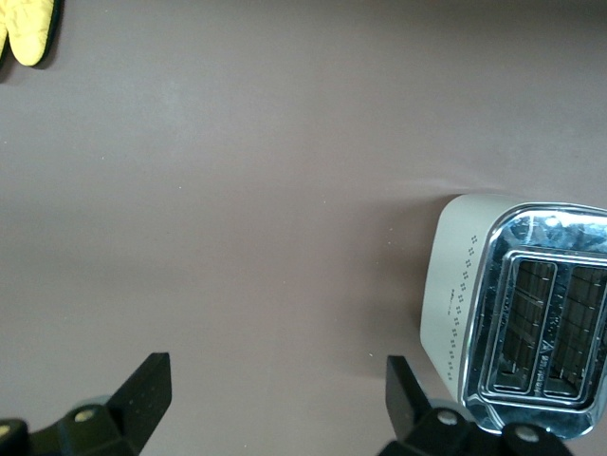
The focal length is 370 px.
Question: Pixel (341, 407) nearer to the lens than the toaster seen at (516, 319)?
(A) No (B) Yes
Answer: (A)

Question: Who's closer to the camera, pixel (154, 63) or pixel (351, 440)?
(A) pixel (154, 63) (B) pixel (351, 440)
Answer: (A)

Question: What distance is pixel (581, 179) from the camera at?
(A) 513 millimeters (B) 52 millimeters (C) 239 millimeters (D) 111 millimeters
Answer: (A)

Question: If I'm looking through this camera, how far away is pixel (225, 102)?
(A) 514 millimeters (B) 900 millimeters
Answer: (A)

